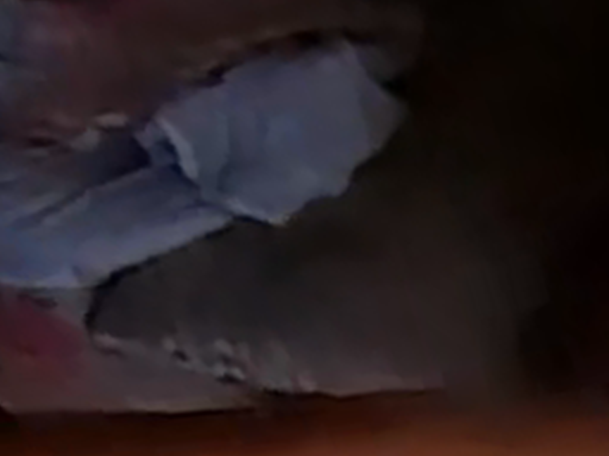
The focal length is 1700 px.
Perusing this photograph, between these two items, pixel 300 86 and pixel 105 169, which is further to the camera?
pixel 105 169

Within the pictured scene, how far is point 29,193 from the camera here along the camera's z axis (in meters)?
1.209

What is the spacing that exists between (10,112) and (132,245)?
16.1cm

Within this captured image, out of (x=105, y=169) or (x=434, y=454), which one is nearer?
(x=434, y=454)

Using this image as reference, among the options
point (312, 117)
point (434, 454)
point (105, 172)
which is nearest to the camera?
point (434, 454)

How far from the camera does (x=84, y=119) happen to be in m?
1.238

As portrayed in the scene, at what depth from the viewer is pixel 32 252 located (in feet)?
4.027

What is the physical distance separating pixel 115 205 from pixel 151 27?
0.164 meters

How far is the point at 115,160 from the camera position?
4.054 feet

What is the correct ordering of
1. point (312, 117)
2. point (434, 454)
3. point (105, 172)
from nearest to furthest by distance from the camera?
point (434, 454) < point (312, 117) < point (105, 172)

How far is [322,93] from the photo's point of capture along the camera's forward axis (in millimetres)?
1107

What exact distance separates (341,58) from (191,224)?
6.27 inches

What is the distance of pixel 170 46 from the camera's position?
123.9 centimetres

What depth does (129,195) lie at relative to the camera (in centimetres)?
118.8

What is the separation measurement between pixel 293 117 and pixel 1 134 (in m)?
0.274

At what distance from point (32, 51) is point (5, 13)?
3.7 cm

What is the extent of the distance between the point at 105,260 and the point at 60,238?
0.118ft

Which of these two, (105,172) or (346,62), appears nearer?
(346,62)

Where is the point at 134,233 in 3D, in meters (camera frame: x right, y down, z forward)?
(-0.120, 0.004, 1.193)

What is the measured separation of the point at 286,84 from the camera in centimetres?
111.2

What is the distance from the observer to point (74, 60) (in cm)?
130.5

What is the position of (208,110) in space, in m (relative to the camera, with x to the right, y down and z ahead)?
(-0.064, -0.078, 1.130)

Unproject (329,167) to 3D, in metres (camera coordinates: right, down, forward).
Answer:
(0.016, -0.039, 1.099)
